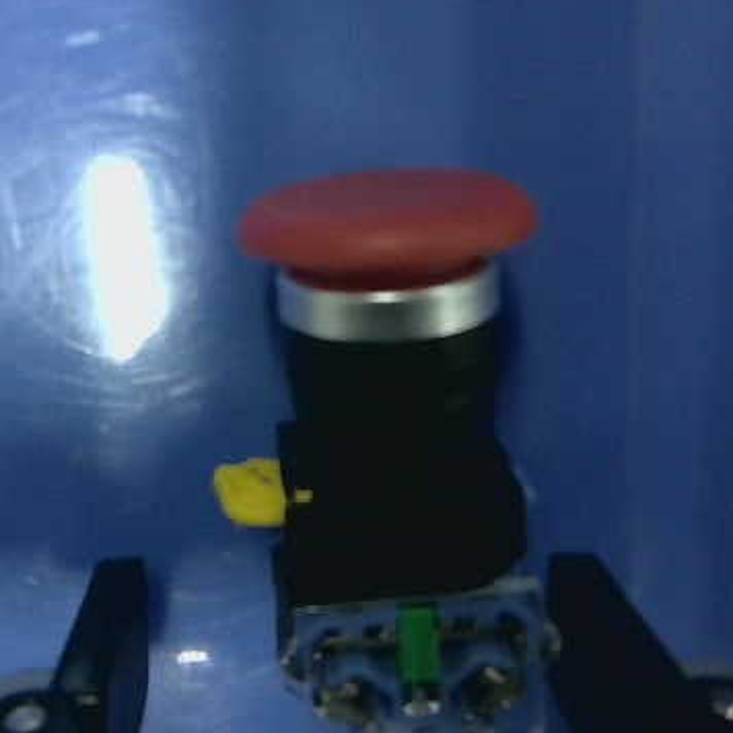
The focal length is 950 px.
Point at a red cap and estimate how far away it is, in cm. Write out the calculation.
Pixel: (390, 229)
Endpoints: (237, 237), (535, 222)
Apparent size = √((535 − 237)² + (237 − 222)²) = 298 px
Real size ≈ 3.8 cm
Distance from the camera = focal length × real size / apparent size = 950 × 3.8 / 298 = 12.1 cm
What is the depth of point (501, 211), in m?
0.118
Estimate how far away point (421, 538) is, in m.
0.125
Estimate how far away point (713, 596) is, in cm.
14.5
